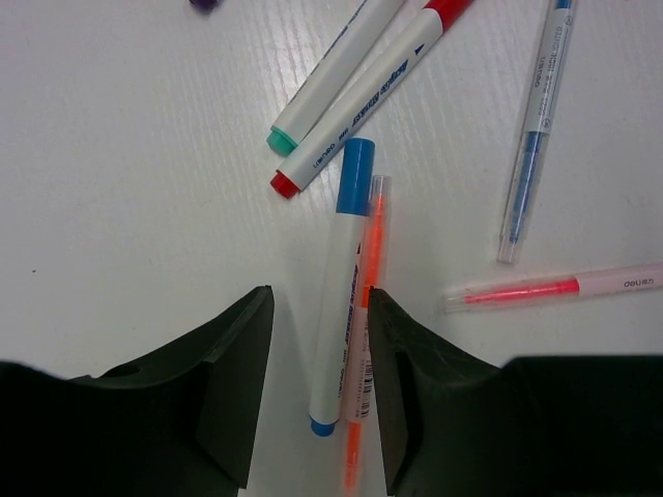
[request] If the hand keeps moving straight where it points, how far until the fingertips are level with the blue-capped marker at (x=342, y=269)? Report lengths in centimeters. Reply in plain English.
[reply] 2.0 cm from the fingertips.
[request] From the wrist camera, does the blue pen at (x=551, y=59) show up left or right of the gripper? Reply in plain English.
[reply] My answer: right.
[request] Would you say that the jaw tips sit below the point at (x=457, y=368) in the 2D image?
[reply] No.
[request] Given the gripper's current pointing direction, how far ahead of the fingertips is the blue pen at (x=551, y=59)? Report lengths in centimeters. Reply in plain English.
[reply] Roughly 7.9 cm ahead of the tips.
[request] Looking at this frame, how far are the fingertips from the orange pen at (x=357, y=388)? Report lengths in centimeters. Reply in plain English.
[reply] Distance is 4.8 cm.
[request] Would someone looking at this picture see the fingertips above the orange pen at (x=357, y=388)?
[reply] Yes.
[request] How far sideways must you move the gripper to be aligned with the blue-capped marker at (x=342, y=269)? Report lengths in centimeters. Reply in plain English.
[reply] Should be 1.0 cm right.
